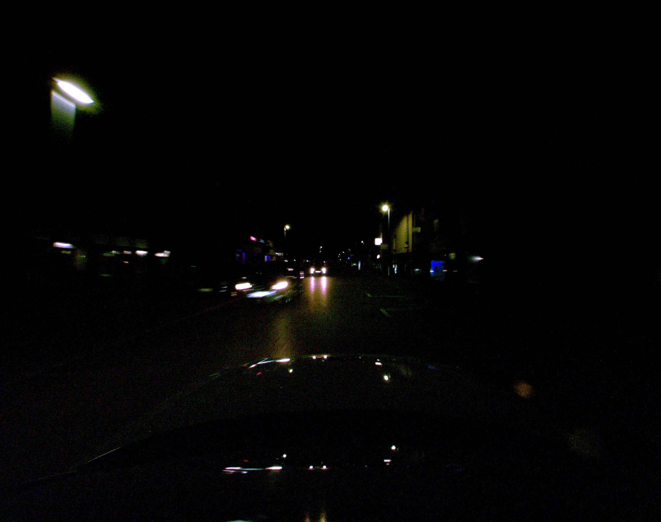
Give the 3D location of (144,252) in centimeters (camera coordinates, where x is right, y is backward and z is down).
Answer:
(-1253, -1627, -44)

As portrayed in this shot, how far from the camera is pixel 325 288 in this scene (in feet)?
48.5

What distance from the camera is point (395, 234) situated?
25427 millimetres

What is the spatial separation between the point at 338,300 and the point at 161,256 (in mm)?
18649

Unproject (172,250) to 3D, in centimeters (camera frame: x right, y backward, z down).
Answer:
(-1208, -1835, -67)

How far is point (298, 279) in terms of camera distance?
10.8m

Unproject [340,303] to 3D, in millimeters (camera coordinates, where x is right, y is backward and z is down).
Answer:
(205, -9246, 1615)

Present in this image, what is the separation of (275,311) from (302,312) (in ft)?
2.95

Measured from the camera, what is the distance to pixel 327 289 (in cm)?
1386

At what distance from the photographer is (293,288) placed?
393 inches

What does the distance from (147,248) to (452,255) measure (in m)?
19.0

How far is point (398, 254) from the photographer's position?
78.6 ft

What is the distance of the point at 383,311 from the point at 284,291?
3.77 meters

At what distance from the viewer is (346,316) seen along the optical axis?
705 centimetres

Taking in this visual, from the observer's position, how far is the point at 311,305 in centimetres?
897

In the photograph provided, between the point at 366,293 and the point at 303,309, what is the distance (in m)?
4.52

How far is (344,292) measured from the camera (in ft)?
41.5

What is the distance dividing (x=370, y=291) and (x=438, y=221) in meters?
6.97
